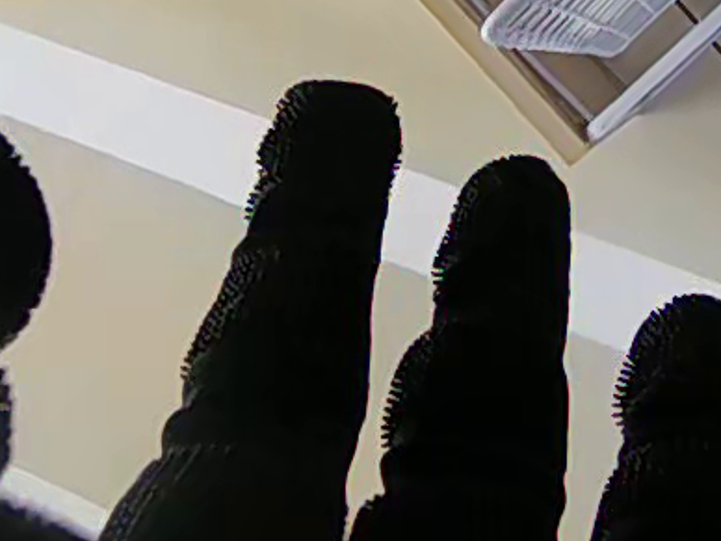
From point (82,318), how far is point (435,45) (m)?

They're about 0.261 meters apart.

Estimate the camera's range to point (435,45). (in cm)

Its depth is about 55.2 centimeters.

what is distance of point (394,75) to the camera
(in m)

Depth: 0.558 meters.

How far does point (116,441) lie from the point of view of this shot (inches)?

It's about 24.0 inches away.

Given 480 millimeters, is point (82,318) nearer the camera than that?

No.

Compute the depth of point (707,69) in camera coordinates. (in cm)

I'd say 50.3 centimeters.

